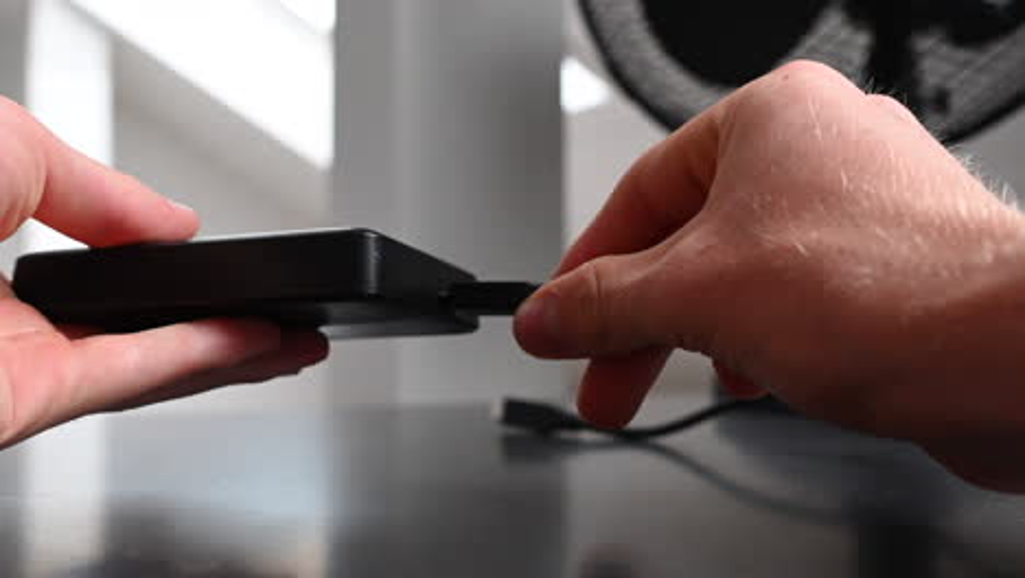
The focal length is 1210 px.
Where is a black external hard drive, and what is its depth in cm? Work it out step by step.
Position in the image: (268, 283)
Edges: (14, 279), (535, 287)
Apparent size = √((535 − 14)² + (287 − 279)²) = 521 px
True size ≈ 10.6 cm
Distance from the camera = focal length × true size / apparent size = 1210 × 10.6 / 521 = 24.6 cm
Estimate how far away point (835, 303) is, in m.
0.202
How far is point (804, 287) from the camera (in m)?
0.206
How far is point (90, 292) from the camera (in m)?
0.255
